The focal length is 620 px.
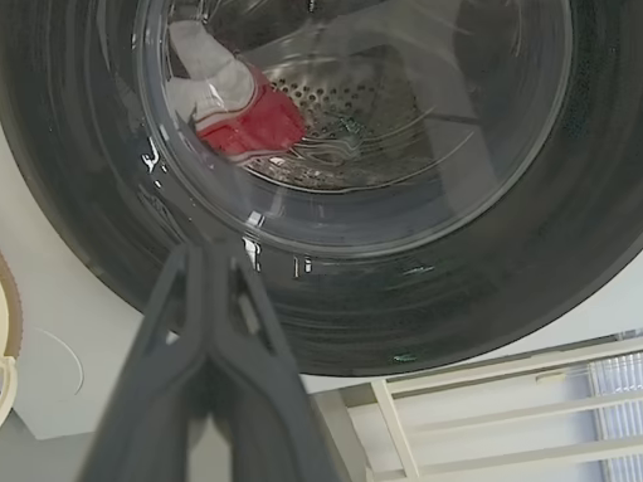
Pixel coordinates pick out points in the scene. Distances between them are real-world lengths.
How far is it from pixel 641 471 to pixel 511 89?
128.5 centimetres

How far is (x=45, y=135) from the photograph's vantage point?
384 millimetres

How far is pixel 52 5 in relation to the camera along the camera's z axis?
0.340m

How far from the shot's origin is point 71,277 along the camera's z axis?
0.511 meters

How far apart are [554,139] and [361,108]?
13.5cm

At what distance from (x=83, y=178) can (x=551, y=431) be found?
1236mm

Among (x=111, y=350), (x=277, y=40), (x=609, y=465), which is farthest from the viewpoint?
(x=609, y=465)

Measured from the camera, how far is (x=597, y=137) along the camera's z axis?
40.2cm

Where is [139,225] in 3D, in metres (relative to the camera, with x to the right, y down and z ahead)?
(-0.131, -0.010, 0.432)

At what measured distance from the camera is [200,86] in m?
0.474

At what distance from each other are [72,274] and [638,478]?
1.354 metres

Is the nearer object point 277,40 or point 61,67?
point 61,67

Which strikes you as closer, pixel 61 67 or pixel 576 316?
pixel 61 67

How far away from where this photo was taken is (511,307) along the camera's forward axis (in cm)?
46.3

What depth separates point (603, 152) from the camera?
405mm

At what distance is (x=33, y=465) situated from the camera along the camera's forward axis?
2.128 ft

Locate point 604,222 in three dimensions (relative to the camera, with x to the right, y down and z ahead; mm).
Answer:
(180, -14, 425)

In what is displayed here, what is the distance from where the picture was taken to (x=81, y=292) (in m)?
0.521

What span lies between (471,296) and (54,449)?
1.650ft

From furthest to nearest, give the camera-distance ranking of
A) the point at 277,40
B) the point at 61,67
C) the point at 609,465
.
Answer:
the point at 609,465, the point at 277,40, the point at 61,67

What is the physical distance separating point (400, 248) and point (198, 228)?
149mm

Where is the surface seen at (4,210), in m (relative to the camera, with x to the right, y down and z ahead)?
(-0.258, -0.022, 0.470)
